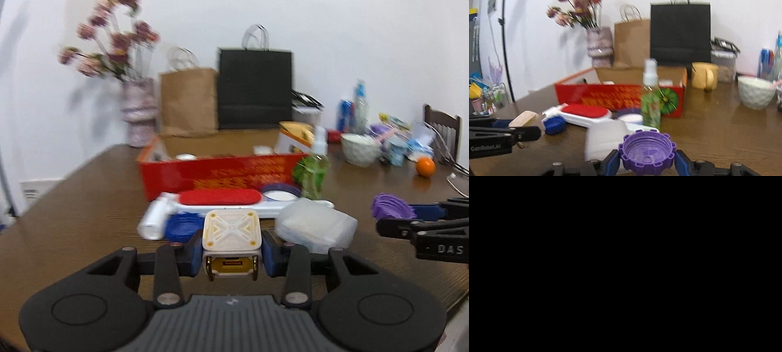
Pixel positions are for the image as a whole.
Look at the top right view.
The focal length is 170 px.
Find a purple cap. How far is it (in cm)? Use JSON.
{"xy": [646, 157], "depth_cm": 14.3}
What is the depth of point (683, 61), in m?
0.656
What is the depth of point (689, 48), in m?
0.627
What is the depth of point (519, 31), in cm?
103.1
